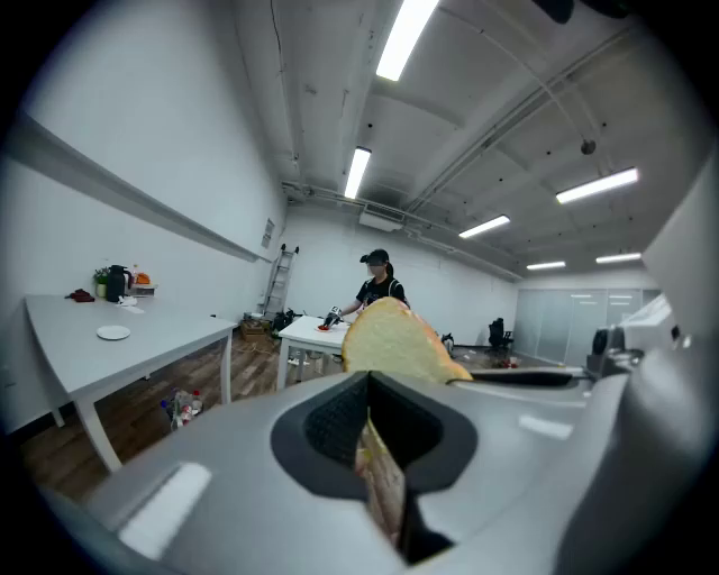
- How far back from the surface at x=263, y=186 is the surface at x=367, y=247 along the optical axis?
- The range offset of the surface at x=367, y=247 beyond the surface at x=263, y=186 is 1.76 m.
- Find the distance between the surface at x=393, y=194 and the surface at x=436, y=294.
- From the surface at x=393, y=194 to the surface at x=436, y=294 it is 2.70 m.
- Report the depth value at the surface at x=393, y=194.
- The surface at x=393, y=194 lies at roughly 3.31 m from the camera.
- distance from the surface at x=484, y=257 to the surface at x=367, y=247?
- From the surface at x=484, y=257 to the surface at x=367, y=247 it is 3.53 m.
- Which of the surface at x=433, y=169 and the surface at x=436, y=294 is at the front, depth-wise?
- Of the surface at x=433, y=169 and the surface at x=436, y=294, the lower depth value goes to the surface at x=433, y=169.
